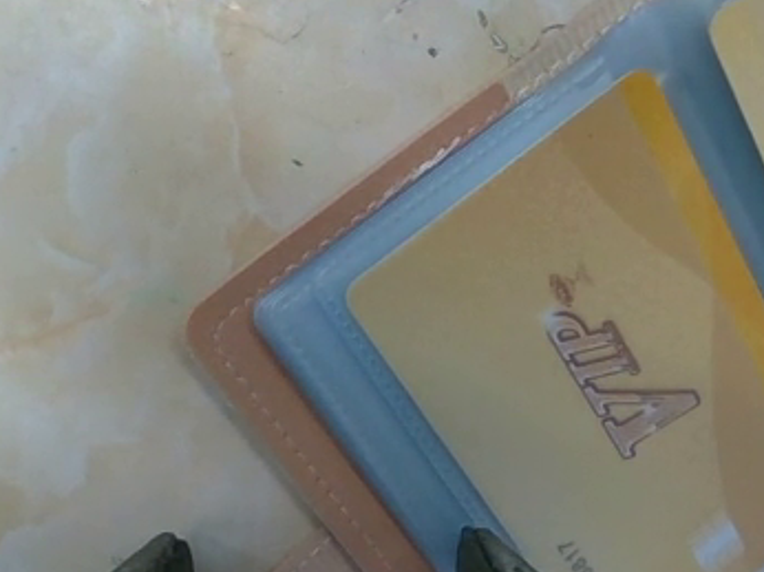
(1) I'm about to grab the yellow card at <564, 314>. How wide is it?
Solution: 5.3 cm
